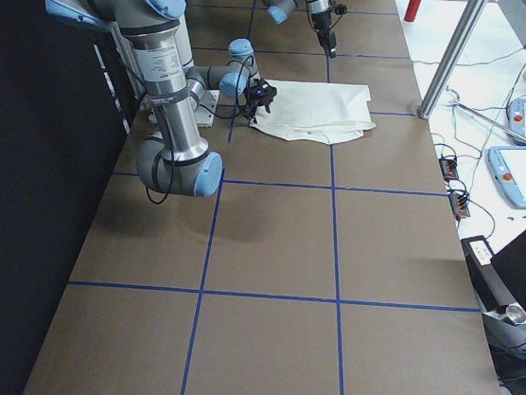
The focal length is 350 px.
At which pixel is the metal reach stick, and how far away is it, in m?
(503, 126), 1.532 m
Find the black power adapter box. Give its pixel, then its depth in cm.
(492, 292), 106.7 cm
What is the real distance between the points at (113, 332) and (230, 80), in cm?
79.2
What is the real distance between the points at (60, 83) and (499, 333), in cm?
144.7
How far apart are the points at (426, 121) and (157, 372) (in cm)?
130.2
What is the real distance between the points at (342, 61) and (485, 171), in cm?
79.1
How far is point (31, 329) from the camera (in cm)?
95.8
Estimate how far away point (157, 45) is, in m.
0.671
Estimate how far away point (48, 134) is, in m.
0.955
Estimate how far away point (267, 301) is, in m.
1.004
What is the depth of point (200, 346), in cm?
93.5
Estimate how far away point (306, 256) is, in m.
1.084
